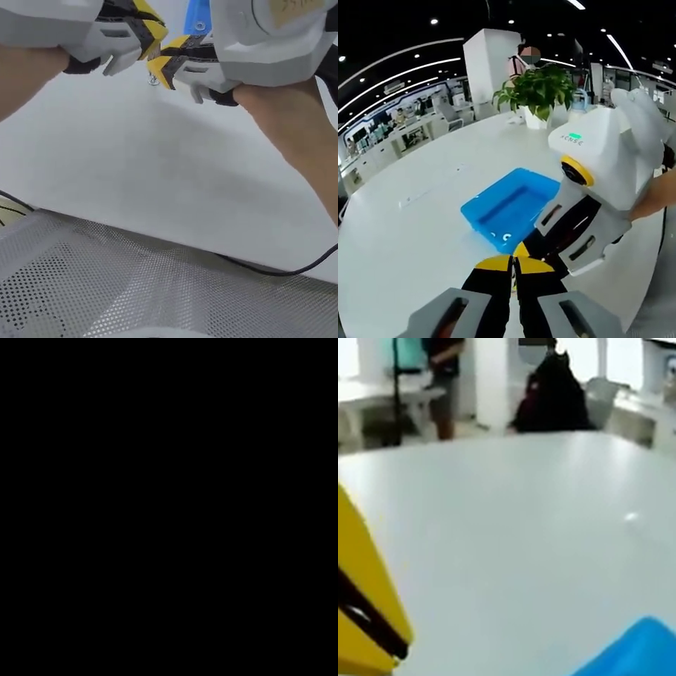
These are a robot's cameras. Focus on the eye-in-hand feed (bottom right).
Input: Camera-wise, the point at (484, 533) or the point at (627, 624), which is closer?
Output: The point at (627, 624).
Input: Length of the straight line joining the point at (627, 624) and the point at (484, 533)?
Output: Roughly 19.3 cm.
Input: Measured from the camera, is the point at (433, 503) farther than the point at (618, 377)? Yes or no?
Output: No.
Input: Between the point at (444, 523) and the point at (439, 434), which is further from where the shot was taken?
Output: The point at (439, 434).
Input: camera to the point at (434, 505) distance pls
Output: Roughly 42.8 cm.
